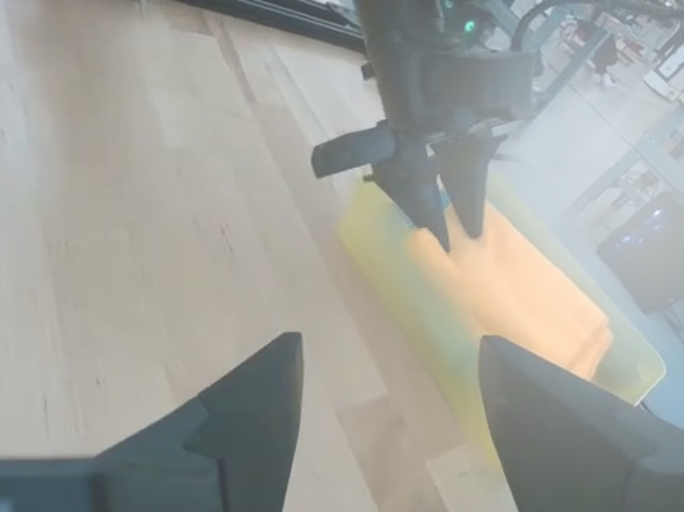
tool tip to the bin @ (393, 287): 274 mm
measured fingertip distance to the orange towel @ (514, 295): 268 mm
